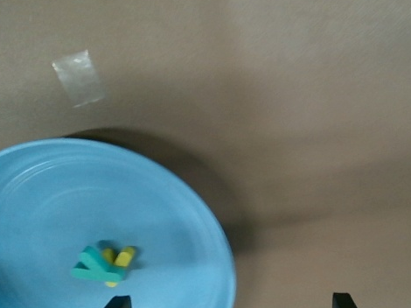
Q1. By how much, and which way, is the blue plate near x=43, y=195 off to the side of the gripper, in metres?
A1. Left: 0.135m.

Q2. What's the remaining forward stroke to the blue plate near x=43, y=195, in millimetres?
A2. 69mm.

